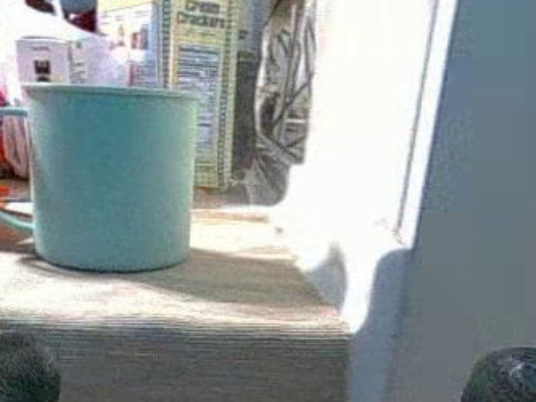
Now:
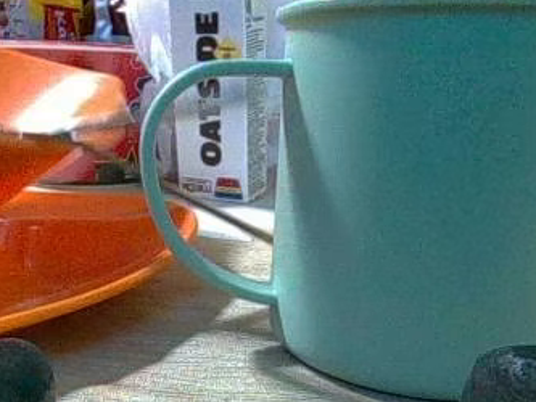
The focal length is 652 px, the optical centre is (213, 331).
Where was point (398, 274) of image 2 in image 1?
[83, 215]
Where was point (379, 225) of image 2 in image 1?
[73, 193]
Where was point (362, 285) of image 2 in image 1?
[71, 222]
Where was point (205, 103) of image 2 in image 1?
hidden
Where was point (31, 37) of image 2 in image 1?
out of view
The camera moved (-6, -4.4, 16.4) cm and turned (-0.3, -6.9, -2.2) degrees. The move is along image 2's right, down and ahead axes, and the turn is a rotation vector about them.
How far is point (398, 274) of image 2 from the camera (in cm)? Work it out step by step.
In image 1: (83, 215)
Lens distortion: small
Corrected for the turn = (83, 215) rotated by (0.3, 6.9, 2.2) degrees = (168, 210)
Disparity in x = 168 − 398 = -230 px
Pixels from centre = 168 − 213 = -45 px
Depth = (focal length × move right − pixels from centre × move ahead) / disparity = (652 × (-6) − (-45) × 16.4) / (-230) = (-3912 − (-738)) / (-230) = -3174 / (-230) = 13.8 cm
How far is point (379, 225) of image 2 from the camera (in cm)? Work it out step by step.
In image 1: (73, 193)
Lens distortion: small
Corrected for the turn = (73, 193) rotated by (0.3, 6.9, 2.2) degrees = (159, 188)
Disparity in x = 159 − 379 = -220 px
Pixels from centre = 159 − 213 = -54 px
Depth = (focal length × move right − pixels from centre × move ahead) / disparity = (652 × (-6) − (-54) × 16.4) / (-220) = (-3912 − (-885.6)) / (-220) = -3026.4 / (-220) = 13.8 cm
